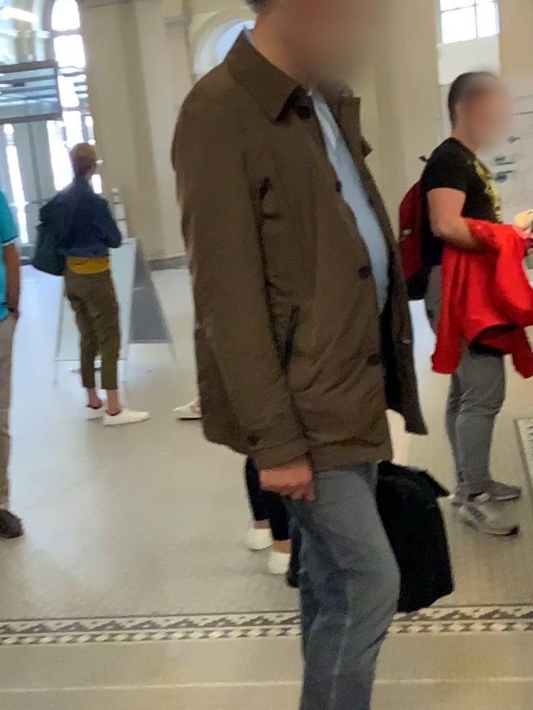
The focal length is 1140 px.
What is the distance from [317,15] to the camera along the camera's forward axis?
215 centimetres

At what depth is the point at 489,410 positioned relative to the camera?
432 centimetres

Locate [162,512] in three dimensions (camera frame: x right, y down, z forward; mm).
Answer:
(-446, 675, 4852)

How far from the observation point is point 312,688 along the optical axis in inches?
88.5

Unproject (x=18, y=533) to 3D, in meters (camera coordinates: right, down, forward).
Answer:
(-0.99, 0.71, 4.48)

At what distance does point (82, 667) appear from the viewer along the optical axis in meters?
3.39

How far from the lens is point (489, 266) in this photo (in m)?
4.19

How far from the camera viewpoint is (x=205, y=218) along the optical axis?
2.13m

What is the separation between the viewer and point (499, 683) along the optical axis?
3.04 metres

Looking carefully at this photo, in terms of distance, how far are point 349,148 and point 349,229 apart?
0.19 m

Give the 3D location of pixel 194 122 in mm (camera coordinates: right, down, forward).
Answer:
(-135, -436, 2129)

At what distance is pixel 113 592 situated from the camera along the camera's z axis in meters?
4.01

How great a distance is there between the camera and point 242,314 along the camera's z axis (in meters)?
2.14
